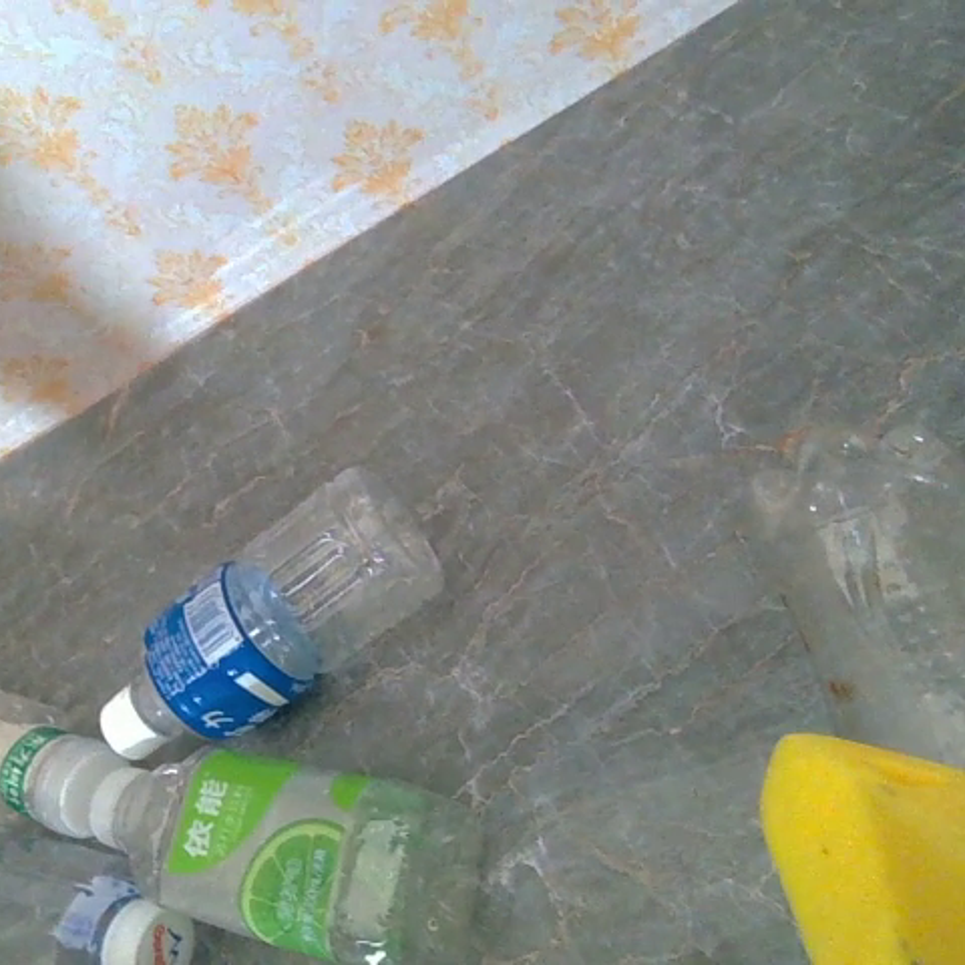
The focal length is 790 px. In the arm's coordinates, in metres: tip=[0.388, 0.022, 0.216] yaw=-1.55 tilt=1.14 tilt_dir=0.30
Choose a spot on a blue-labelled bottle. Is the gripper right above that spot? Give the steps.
Blue-labelled bottle: at (346, 567)
Spot straight below the gripper: (724, 919)
Offset right in the picture ≈ -0.098 m
Offset up in the picture ≈ 0.119 m
Picture right, in the arm's axes = (cos(yaw), sin(yaw)) = (cos(-1.55), sin(-1.55)) = (0.021, -1.000)
Picture up, in the arm's axes = (-sin(yaw), cos(yaw)) = (1.000, 0.021)
Move = offset right × picture right + offset up × picture up = -0.098 × (0.021, -1.000) + 0.119 × (1.000, 0.021) = (0.117, 0.100) m
Target = tip + move = (0.388, 0.022) + (0.117, 0.100) = (0.505, 0.122) m
Length of the move = √(0.117² + 0.100²) = 0.154 m
Lined up (within 0.02 m)? 0.154 ≥ 0.02, so no
